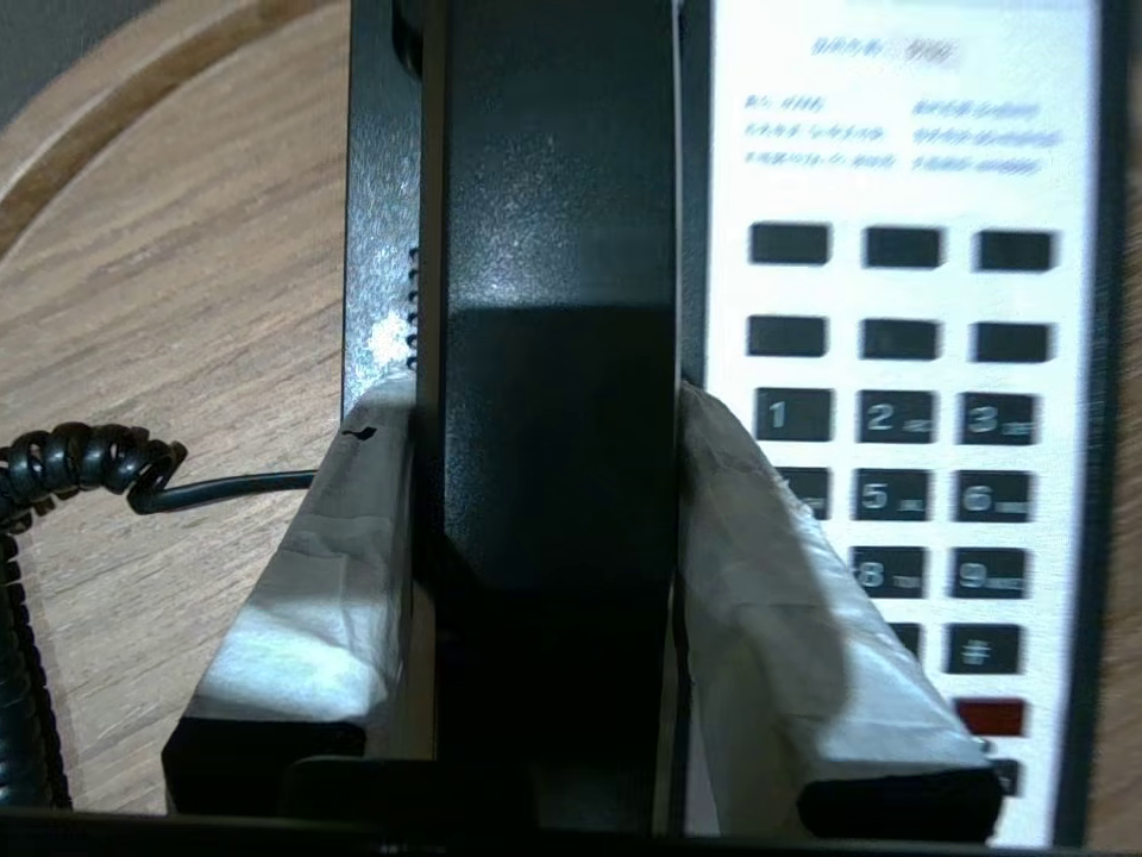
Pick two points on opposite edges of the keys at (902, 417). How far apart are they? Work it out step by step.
Physical size ≈ 1.5 cm
Endpoints: (859, 417), (934, 417)
Size in pixels = 934 − 859 = 75 px
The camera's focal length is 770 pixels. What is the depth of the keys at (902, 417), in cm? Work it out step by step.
Distance from the camera = focal length × physical size / size in pixels = 770 × 1.5 / 75 = 15.4 cm
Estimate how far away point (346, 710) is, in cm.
7.6
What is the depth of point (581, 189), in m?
0.119
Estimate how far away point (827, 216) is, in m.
0.143
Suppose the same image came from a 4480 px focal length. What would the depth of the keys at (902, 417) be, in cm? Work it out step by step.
Distance from the camera = focal length × physical size / size in pixels = 4480 × 1.5 / 75 = 89.6 cm
